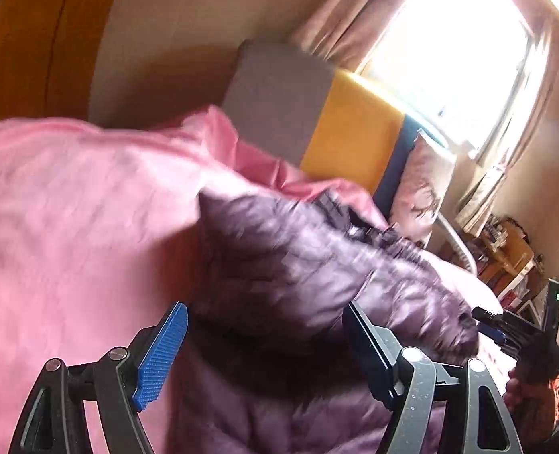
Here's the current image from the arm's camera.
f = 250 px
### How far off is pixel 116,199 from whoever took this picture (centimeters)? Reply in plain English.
Pixel 116,199 lies at roughly 26.2 centimeters from the camera.

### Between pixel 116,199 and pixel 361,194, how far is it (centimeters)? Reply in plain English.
The 3D distance between pixel 361,194 and pixel 116,199 comes to 89.1 centimeters.

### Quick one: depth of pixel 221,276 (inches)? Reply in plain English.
In this image, the depth of pixel 221,276 is roughly 7.6 inches.

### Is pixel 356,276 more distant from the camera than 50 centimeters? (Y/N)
N

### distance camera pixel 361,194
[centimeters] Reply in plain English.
The range from the camera to pixel 361,194 is 96.5 centimeters.

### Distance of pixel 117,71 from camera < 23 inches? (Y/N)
N

